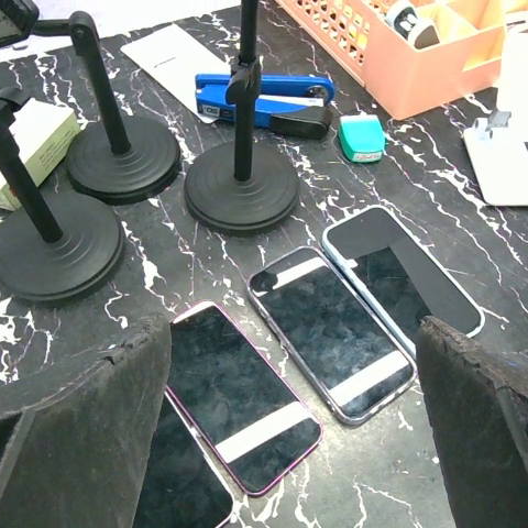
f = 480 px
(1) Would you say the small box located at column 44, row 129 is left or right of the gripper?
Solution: left
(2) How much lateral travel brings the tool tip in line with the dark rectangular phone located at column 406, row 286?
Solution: 95 mm to the right
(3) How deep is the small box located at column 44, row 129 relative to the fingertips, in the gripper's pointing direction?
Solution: 307 mm
